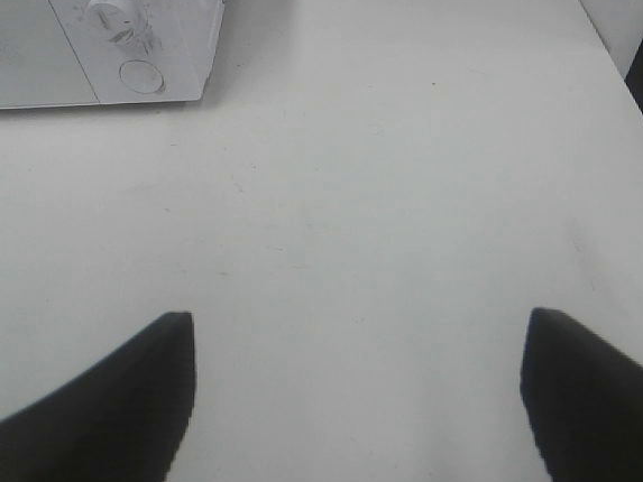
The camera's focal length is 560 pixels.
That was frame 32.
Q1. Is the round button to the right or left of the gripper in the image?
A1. left

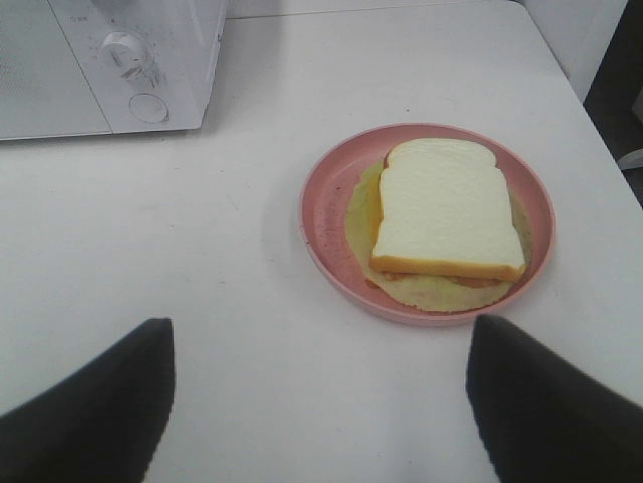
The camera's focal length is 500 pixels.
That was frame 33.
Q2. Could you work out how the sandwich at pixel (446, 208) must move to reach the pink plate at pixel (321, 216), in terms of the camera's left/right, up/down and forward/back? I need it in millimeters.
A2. left: 96, then down: 6, then forward: 52

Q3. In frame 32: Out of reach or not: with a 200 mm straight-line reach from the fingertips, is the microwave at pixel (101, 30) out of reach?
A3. yes

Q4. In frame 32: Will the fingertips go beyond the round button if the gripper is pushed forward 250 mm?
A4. no

